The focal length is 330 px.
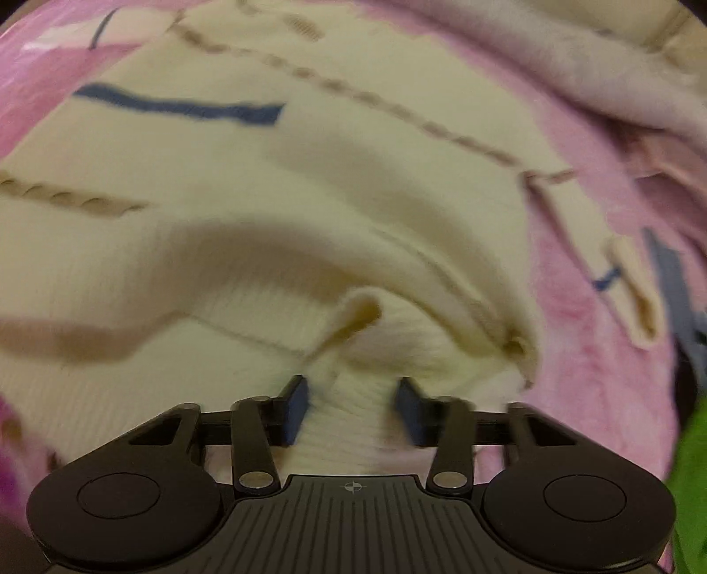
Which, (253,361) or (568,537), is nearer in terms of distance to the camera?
(568,537)

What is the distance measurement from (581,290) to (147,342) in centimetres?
32.6

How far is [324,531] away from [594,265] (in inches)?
13.70

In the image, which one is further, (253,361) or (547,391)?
(547,391)

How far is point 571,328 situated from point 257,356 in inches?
9.38

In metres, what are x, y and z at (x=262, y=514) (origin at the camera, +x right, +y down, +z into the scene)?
(-0.015, 0.038, 0.049)

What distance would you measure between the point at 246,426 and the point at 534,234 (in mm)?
271

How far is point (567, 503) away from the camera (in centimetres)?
4.2

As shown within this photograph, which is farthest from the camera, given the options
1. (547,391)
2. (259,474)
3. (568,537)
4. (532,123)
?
(532,123)

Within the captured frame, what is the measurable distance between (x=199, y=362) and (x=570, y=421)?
24.4cm

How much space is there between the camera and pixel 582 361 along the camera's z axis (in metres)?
0.211

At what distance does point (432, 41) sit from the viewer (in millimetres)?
372

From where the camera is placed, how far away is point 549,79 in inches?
16.62

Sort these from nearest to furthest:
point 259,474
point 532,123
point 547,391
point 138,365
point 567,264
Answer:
point 259,474 → point 138,365 → point 547,391 → point 567,264 → point 532,123

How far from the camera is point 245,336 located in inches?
5.30

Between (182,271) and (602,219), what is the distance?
447 mm

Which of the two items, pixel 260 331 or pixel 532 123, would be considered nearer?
pixel 260 331

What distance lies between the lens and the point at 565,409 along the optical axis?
0.190 m

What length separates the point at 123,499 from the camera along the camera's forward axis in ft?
0.143

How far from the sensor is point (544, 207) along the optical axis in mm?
267

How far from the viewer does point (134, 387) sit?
117mm

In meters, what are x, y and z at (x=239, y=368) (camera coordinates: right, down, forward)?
(-0.044, 0.027, 0.130)

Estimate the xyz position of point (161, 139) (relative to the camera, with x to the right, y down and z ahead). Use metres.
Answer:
(-0.120, -0.108, 0.170)
